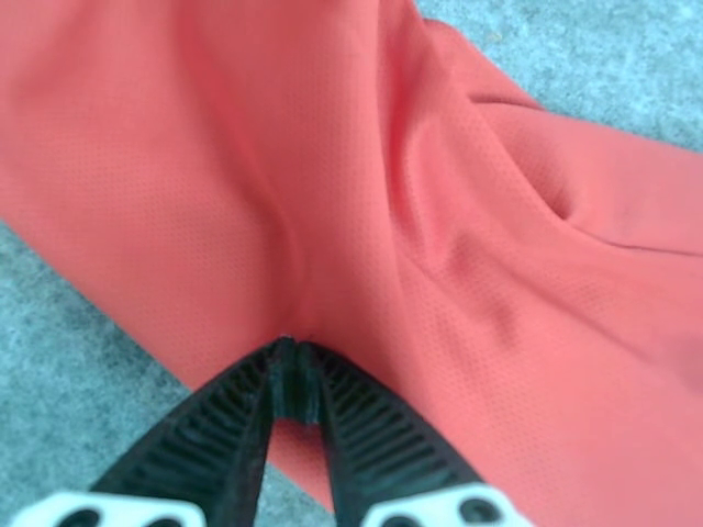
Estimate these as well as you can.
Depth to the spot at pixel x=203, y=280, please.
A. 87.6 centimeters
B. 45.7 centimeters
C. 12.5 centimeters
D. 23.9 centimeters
C. 12.5 centimeters
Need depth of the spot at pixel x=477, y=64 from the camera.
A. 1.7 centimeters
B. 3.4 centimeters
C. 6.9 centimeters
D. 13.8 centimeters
D. 13.8 centimeters
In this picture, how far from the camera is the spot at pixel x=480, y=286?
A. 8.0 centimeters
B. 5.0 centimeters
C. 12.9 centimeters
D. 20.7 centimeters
C. 12.9 centimeters
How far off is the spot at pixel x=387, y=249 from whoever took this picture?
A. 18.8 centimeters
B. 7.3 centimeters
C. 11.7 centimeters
C. 11.7 centimeters
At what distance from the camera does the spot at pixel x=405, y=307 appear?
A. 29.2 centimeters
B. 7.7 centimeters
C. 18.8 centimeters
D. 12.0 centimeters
D. 12.0 centimeters
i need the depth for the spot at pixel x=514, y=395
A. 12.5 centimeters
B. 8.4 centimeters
A. 12.5 centimeters
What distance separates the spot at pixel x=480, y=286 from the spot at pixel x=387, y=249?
2.9 centimeters
